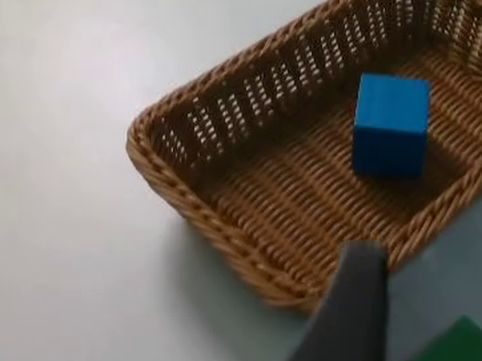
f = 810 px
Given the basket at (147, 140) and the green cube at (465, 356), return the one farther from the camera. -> The basket
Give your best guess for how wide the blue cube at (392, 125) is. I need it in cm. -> 5.0 centimeters
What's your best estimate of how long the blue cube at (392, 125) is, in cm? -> 7.2 centimeters
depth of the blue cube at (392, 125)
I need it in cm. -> 54.0 centimeters
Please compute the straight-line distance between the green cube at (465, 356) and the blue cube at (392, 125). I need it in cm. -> 15.8 centimeters
